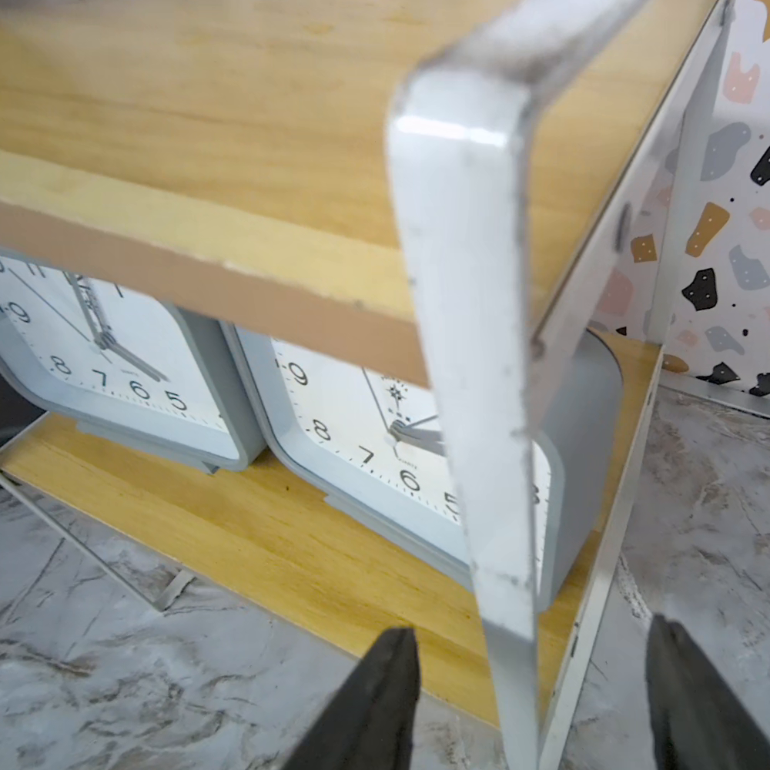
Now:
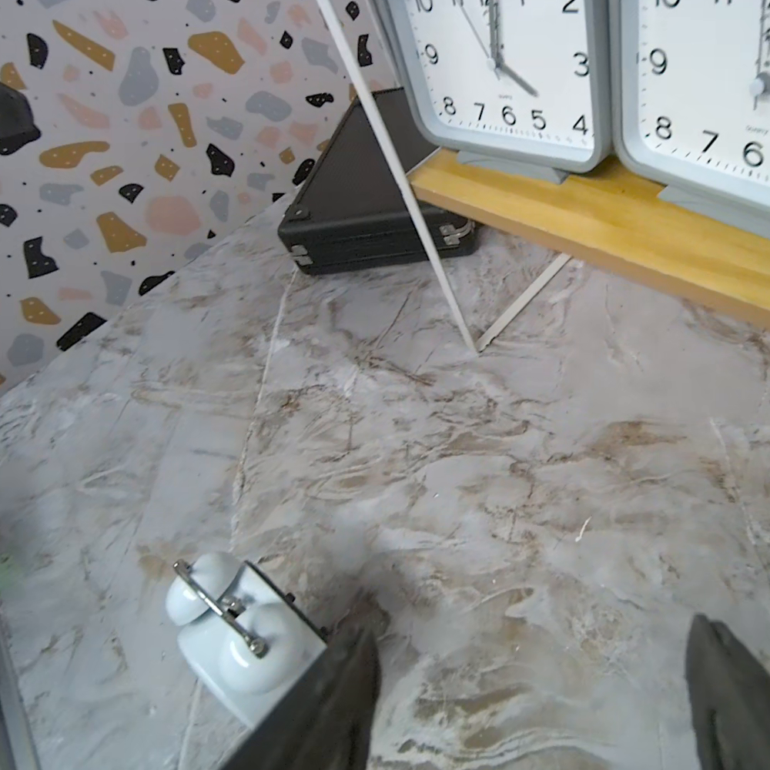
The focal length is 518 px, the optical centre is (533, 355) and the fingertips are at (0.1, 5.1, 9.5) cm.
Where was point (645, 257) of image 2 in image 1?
[295, 607]
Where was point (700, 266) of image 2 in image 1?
[357, 620]
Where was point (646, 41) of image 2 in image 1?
[281, 352]
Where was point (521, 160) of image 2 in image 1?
[160, 445]
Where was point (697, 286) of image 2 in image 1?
[347, 655]
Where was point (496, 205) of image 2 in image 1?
[119, 514]
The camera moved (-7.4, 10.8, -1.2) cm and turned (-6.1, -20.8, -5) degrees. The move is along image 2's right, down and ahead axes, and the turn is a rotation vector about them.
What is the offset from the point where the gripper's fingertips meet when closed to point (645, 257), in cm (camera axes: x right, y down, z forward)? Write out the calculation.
Match in image 1: (295, 607)
Lens distortion: small, but non-square pixels can throw off triangulation
Estimated depth ≈ 24.8 cm
Right of the camera ≈ 5.4 cm
Down from the camera ≈ -4.4 cm
From the fingertips = (right, down, depth) − fingertips = (5.4, -4.4, 24.8) − (0.1, 5.1, 9.5) = (5.3, -9.5, 15.3) cm
Is that point where the fingertips would close? no
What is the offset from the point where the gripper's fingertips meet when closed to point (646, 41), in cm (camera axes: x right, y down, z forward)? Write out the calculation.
Match in image 1: (281, 352)
Lens distortion: small, but non-square pixels can throw off triangulation
Estimated depth ≈ 24.1 cm
Right of the camera ≈ 5.3 cm
Down from the camera ≈ -13.6 cm
From the fingertips = (right, down, depth) − fingertips = (5.3, -13.6, 24.1) − (0.1, 5.1, 9.5) = (5.2, -18.7, 14.6) cm
Is that point where the fingertips would close? no
